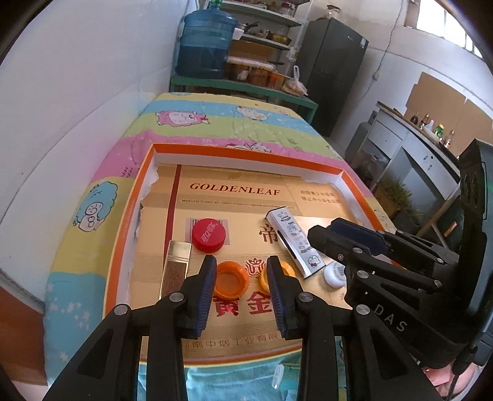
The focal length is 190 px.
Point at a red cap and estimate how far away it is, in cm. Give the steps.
Location: (208, 231)
Opposite edges: (191, 235), (225, 235)
Span in pixels = 225 - 191 = 34 px
Actual span ≈ 2.9 cm
Depth = focal length * actual span / span in pixels = 190 * 2.9 / 34 = 16.2 cm
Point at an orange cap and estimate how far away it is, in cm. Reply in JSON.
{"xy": [231, 279], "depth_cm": 14.9}
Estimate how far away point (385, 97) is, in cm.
131.3
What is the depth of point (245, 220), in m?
0.195
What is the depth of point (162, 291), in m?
0.115
